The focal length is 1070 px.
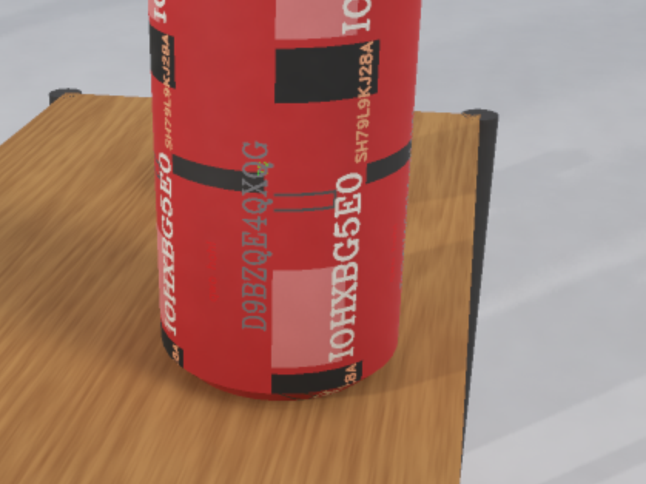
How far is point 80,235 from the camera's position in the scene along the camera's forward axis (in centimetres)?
39.0

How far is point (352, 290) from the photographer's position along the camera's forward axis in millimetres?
279

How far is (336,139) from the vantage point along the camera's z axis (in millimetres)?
259

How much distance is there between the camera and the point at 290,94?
0.251m

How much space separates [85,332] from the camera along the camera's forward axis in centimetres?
32.3

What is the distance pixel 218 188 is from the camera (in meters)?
0.264

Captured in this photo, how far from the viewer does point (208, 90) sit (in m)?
0.255
